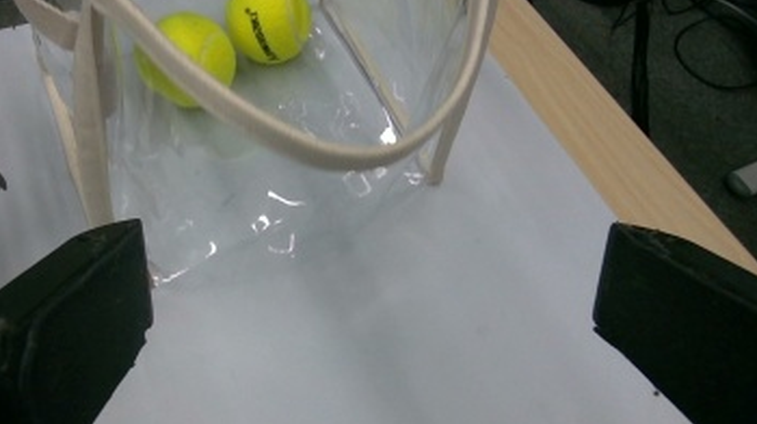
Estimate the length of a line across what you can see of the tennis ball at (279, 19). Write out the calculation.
Real size ≈ 6.5 cm
Opposite edges: (228, 19), (310, 19)
Apparent size = 310 - 228 = 82 px
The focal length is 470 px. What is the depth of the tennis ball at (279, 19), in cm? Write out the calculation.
Distance from the camera = focal length × real size / apparent size = 470 × 6.5 / 82 = 37.3 cm
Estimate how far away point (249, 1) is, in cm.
35.4
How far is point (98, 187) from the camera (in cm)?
19.9
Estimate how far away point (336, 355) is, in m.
0.294
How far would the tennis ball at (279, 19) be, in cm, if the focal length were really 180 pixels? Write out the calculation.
Distance from the camera = focal length × real size / apparent size = 180 × 6.5 / 82 = 14.3 cm
